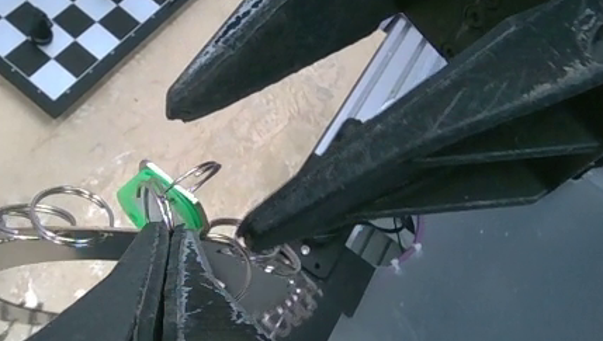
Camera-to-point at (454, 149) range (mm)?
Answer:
131 mm
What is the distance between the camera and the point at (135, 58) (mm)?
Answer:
664 mm
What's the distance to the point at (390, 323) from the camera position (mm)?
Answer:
656 mm
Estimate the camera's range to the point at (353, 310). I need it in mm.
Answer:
644 mm
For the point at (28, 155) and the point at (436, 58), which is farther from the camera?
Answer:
the point at (436, 58)
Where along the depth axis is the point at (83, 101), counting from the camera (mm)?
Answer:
616 mm
